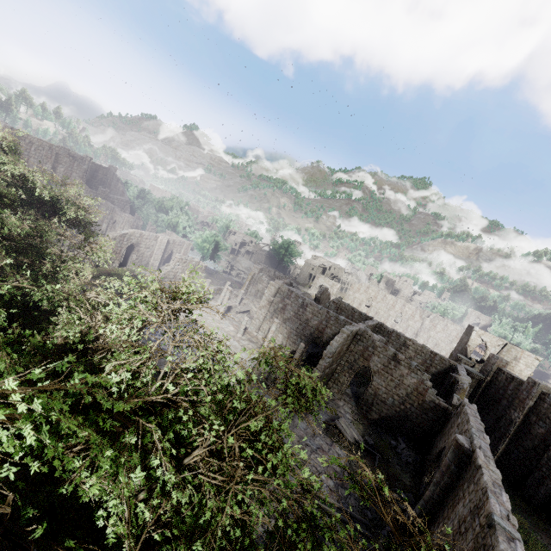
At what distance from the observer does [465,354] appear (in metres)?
37.7

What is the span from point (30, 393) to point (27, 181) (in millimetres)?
15902

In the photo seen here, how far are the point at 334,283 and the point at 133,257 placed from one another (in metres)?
54.8

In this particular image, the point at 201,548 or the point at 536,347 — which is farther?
the point at 536,347

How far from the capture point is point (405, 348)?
32469 mm

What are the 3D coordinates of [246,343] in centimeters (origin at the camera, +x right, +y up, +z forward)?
(-305, -716, 2917)

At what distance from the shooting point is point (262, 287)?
43781 millimetres

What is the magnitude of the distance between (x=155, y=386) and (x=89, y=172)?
220ft

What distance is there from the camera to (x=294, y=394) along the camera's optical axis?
5301 mm

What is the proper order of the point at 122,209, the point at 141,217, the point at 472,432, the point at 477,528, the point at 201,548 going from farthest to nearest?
the point at 141,217, the point at 122,209, the point at 472,432, the point at 477,528, the point at 201,548

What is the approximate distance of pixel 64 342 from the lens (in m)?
5.59

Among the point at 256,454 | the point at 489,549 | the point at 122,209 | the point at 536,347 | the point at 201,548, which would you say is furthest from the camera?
the point at 536,347

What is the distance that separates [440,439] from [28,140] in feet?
202

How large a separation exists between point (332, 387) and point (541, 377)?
76.3 m

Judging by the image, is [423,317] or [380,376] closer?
[380,376]

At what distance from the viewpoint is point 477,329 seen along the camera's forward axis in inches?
1503

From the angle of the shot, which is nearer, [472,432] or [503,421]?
[472,432]

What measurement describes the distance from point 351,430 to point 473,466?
398 inches

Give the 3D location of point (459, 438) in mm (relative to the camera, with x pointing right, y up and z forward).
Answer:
(8991, -7981, 13477)

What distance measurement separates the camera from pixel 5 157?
12.4 meters

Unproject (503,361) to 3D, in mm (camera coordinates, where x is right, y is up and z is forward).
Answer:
(23880, -8983, 28891)

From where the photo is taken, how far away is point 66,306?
26.1 feet

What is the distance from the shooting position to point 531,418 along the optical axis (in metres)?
23.9
